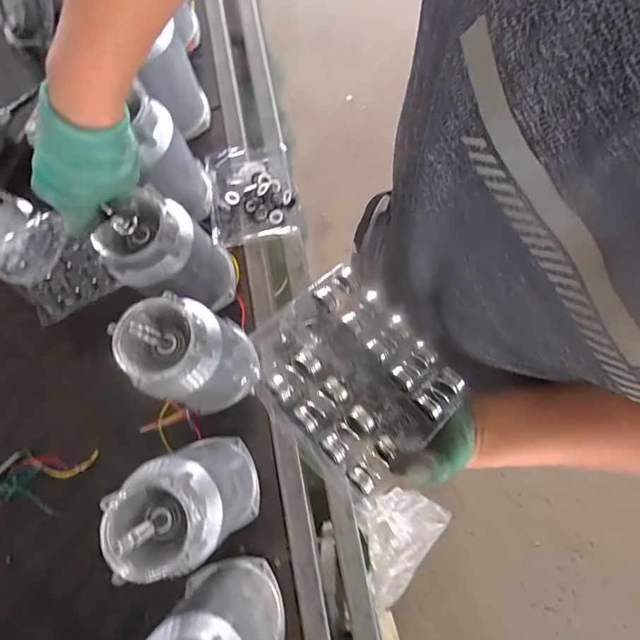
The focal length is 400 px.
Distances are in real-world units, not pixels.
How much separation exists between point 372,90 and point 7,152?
4.734 feet

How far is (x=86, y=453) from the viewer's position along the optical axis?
61.6 cm

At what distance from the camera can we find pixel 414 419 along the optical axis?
0.330m

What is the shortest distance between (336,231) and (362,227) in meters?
1.003

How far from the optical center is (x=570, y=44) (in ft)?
0.537

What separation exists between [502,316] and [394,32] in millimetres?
1967

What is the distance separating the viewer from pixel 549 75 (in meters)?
0.173

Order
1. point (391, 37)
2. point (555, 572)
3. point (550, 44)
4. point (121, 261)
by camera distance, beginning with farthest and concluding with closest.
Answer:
point (391, 37) → point (555, 572) → point (121, 261) → point (550, 44)

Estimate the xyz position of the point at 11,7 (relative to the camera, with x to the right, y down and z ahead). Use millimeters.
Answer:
(-571, -579, 736)

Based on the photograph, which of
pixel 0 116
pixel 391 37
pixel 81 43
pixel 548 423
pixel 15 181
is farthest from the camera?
pixel 391 37

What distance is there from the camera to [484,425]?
1.231 feet

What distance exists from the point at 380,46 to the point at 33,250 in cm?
175.5

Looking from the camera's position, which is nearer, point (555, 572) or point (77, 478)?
point (77, 478)

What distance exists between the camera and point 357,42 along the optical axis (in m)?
1.795

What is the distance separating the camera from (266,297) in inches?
26.61

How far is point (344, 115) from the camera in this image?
1711 mm

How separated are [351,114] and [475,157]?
1.687 meters

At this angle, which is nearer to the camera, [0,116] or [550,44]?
[550,44]

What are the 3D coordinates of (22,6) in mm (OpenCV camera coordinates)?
(-546, -576, 730)

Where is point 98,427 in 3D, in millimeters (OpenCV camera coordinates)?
(-346, 167, 622)

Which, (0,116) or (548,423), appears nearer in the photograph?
(548,423)

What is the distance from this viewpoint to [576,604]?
130.6 centimetres

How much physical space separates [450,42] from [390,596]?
1.173m
